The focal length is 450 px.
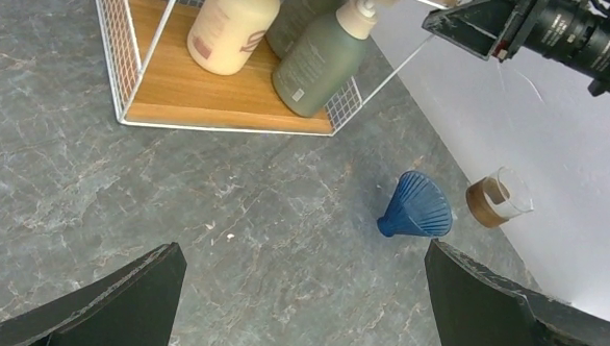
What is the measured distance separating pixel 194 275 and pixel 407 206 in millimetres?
271

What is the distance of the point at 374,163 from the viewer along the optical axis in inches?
27.33

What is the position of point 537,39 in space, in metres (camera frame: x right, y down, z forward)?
(0.238, -0.137, 0.463)

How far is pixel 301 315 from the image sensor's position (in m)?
0.491

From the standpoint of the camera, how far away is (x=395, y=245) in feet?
2.065

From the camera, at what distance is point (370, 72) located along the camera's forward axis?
2.687 ft

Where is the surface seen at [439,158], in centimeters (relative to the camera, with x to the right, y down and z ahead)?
(24.1, -2.4, 80.3)

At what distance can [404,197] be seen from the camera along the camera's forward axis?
565 mm

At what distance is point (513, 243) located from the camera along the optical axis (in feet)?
2.655

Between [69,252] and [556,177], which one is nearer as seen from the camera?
[69,252]

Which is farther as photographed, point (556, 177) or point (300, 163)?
point (556, 177)

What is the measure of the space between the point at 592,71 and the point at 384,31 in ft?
1.671

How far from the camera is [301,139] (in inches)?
24.86

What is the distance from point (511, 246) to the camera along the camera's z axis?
0.794m

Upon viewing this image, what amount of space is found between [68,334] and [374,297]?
518 mm

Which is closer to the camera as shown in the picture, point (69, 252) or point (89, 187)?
point (69, 252)

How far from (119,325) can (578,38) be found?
49.9cm

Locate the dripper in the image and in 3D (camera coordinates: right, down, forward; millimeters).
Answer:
[415, 206], at (141, 43, 569)
